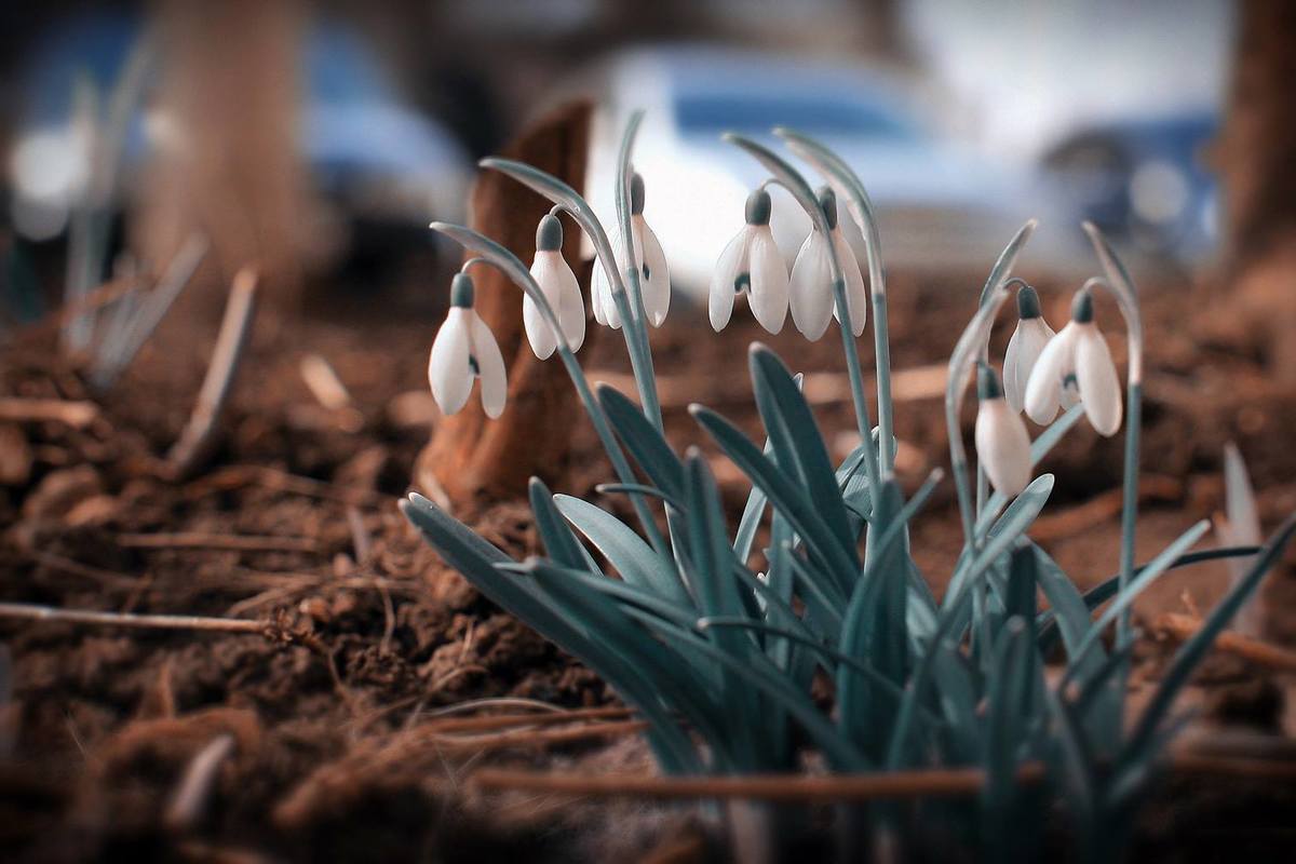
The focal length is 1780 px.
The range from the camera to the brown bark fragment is 366 millimetres.
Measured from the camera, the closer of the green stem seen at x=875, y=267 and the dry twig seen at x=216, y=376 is the green stem.
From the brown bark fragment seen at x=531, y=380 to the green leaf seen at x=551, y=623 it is 103 millimetres.
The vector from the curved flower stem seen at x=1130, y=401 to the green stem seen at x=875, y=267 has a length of 43 millimetres.
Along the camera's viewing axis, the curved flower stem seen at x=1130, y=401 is 253 millimetres out.
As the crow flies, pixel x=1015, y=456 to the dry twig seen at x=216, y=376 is 251 millimetres.
